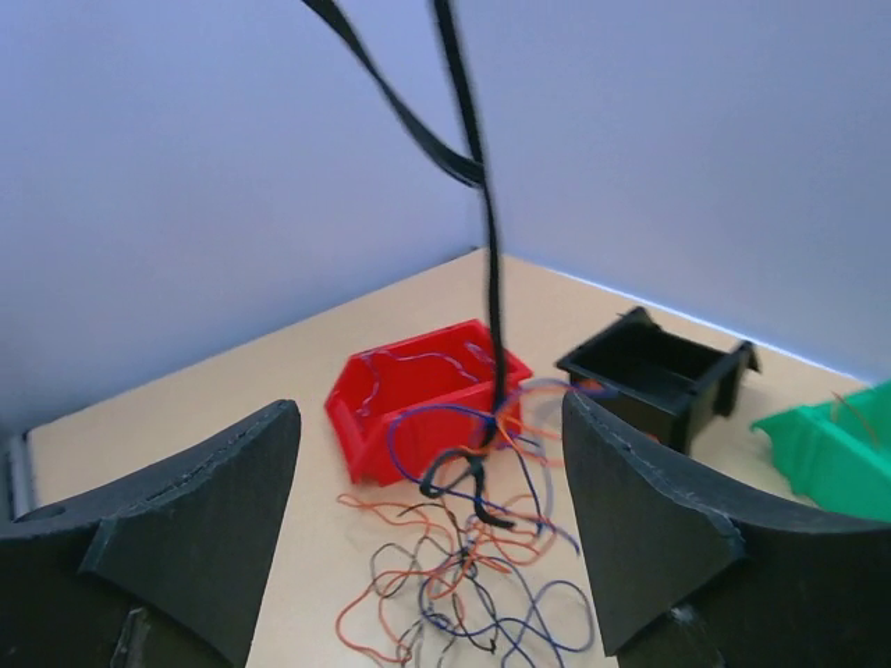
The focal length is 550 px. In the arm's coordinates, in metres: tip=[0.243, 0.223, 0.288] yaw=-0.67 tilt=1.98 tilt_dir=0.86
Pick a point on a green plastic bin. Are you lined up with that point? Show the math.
Green plastic bin: at (833, 462)
Spot straight below the gripper: below the picture
Gap right in the picture ≈ 0.271 m
Gap up in the picture ≈ 0.191 m
Picture right, in the arm's axes = (cos(yaw), sin(yaw)) = (cos(-0.67), sin(-0.67)) = (0.784, -0.621)
Picture up, in the arm's axes = (-sin(yaw), cos(yaw)) = (0.621, 0.784)
Move = gap right × picture right + gap up × picture up = 0.271 × (0.784, -0.621) + 0.191 × (0.621, 0.784) = (0.331, -0.019) m
Goal = tip + move = (0.243, 0.223) + (0.331, -0.019) = (0.574, 0.204) m
Length of the move = √(0.331² + (-0.019)²) = 0.332 m
Lined up (within 0.02 m)? 0.332 ≥ 0.02, so no
